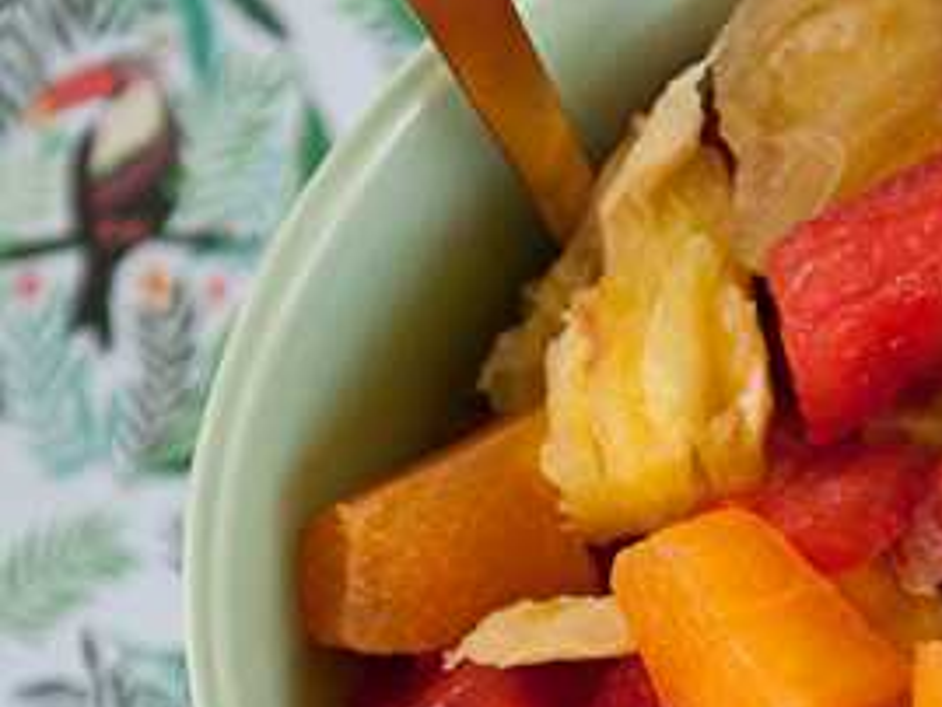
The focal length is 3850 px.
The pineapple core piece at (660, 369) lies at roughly 15.9 inches from the camera.
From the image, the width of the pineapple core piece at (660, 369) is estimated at 0.9 inches.
